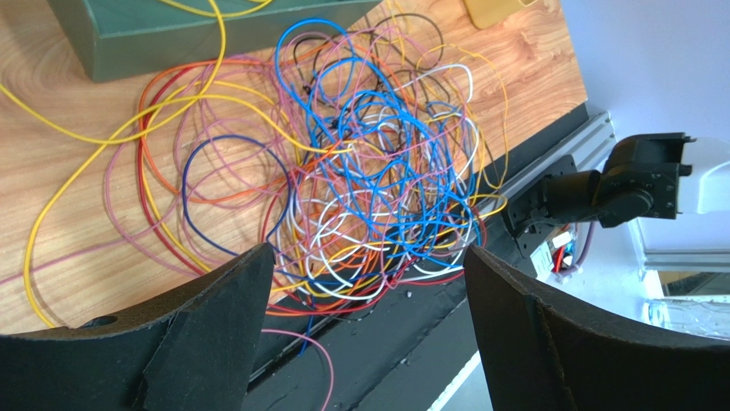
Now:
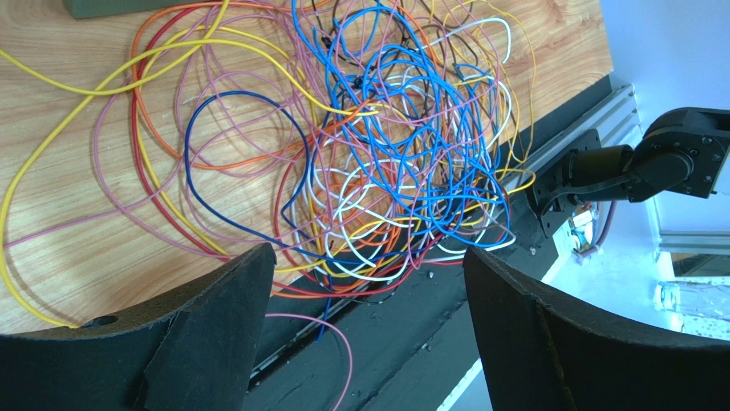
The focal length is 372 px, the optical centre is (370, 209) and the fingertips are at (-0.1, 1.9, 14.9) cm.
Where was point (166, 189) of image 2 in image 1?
[166, 220]
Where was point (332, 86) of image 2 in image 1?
[313, 127]
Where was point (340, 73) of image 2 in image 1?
[318, 116]
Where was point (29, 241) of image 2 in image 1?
[50, 267]
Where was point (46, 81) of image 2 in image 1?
[68, 134]
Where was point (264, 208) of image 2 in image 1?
[252, 235]
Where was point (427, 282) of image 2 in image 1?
[405, 301]
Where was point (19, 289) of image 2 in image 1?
[40, 308]
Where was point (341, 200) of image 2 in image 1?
[320, 227]
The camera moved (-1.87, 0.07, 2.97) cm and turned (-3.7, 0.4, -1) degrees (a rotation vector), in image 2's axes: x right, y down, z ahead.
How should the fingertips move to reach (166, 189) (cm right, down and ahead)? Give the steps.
In image 1: (166, 220)
Lens distortion: small
Without the rotation = (166, 220) rotated by (3.7, -0.4, 1) degrees = (163, 192)
Parallax in x = 163 - 166 = -3 px, too small to triangulate
Estimated depth ≈ 18.8 cm
Right of the camera = (x - centre x) · depth / focal length = (166 - 370) · 18.8 / 372 = -10.3 cm
Down from the camera = (y - centre y) · depth / focal length = (189 - 209) · 18.8 / 372 = -1.0 cm
From the fingertips = (right, down, depth) - fingertips = (-10.3, -1.0, 18.8) - (-0.1, 1.9, 14.9) = (-10.2, -2.9, 3.9) cm
Is that point where the fingertips would close? no
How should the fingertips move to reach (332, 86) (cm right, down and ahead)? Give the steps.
In image 1: (313, 127)
Lens distortion: small
Without the rotation = (313, 127) rotated by (3.7, -0.4, 1) degrees = (311, 100)
Parallax in x = 311 - 332 = -21 px
Pixels from centre = 311 - 370 = -59 px
Depth = (focal length · move right - pixels from centre · move ahead) / parallax = (372 · (-1.87) - (-59) · 2.97) / (-21) = (-695.64 - (-175.23)) / (-21) = -520.41 / (-21) = 24.8 cm
Right of the camera = (x - centre x) · depth / focal length = (332 - 370) · 24.8 / 372 = -2.5 cm
Down from the camera = (y - centre y) · depth / focal length = (86 - 209) · 24.8 / 372 = -8.2 cm
From the fingertips = (right, down, depth) - fingertips = (-2.5, -8.2, 24.8) - (-0.1, 1.9, 14.9) = (-2.4, -10.1, 9.9) cm
Is that point where the fingertips would close? no
